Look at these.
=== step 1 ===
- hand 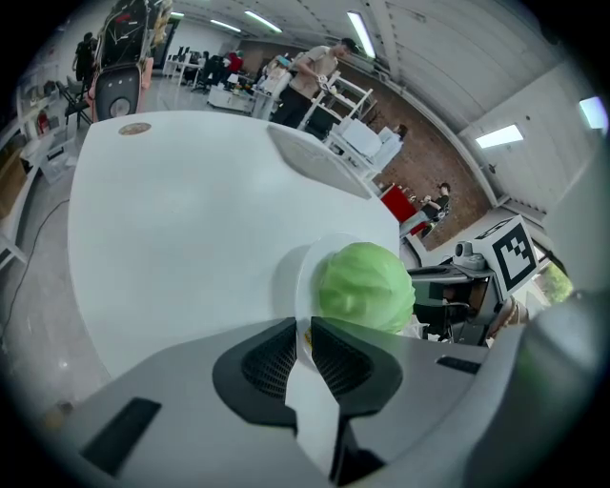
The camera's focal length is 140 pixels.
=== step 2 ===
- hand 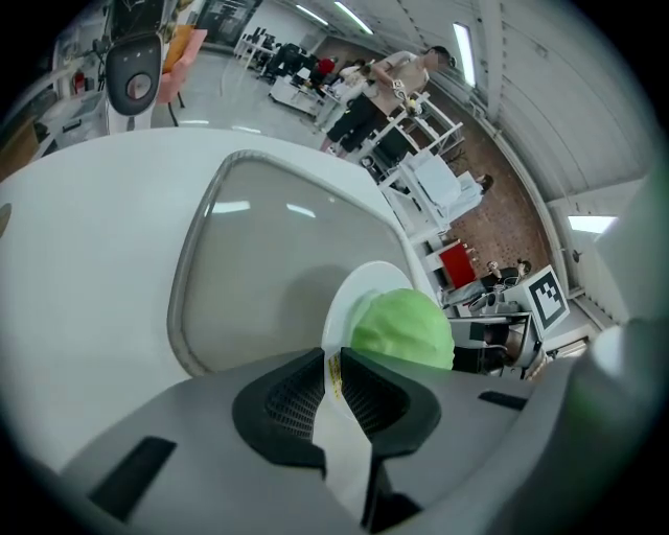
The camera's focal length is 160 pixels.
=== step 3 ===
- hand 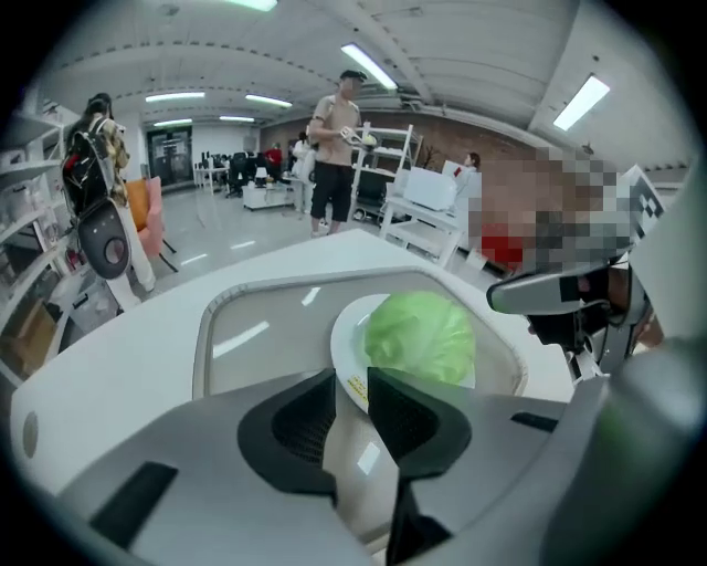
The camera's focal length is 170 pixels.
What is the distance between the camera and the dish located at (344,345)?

16 centimeters

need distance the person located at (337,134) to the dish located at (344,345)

172 centimeters

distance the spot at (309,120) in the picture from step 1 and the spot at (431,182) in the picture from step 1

333 centimeters

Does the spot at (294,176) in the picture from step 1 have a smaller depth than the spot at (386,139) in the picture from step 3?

yep

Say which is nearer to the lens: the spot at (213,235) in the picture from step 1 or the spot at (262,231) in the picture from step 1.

the spot at (213,235) in the picture from step 1

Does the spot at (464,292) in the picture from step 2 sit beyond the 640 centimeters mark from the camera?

nope

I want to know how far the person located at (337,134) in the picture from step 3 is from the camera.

117 centimeters

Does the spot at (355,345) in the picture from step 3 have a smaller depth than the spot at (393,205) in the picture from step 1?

yep

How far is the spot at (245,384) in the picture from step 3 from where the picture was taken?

11 centimeters

